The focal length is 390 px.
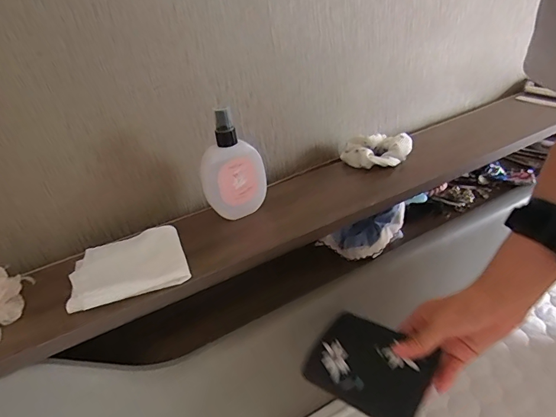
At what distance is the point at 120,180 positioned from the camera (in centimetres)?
44.9

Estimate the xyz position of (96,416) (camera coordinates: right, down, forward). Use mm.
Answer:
(-184, 211, 396)

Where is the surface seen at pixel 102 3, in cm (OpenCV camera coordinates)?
(-16.6, -19.3, 36.8)

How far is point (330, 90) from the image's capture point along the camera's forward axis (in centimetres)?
52.7

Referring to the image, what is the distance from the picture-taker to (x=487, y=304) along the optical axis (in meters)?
0.36

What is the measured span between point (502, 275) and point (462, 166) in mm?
191

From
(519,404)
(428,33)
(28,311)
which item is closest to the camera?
(28,311)

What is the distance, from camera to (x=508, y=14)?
629 mm

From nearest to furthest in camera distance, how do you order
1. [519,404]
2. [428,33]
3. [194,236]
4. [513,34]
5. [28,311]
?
1. [28,311]
2. [194,236]
3. [519,404]
4. [428,33]
5. [513,34]

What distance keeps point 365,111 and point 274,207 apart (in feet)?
0.72

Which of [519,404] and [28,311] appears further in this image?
[519,404]

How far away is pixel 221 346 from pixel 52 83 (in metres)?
0.32

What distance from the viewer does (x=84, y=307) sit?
1.105ft

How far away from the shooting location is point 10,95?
0.37 meters

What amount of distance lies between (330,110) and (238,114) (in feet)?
0.46

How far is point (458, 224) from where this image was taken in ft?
1.83

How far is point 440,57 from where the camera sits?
595 mm

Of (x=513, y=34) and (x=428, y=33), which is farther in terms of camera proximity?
(x=513, y=34)

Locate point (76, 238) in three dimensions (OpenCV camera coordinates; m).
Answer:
(-0.231, 0.034, 0.446)

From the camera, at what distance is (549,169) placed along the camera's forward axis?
36.7 centimetres

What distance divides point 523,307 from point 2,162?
1.685 ft

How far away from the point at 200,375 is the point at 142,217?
19.6cm
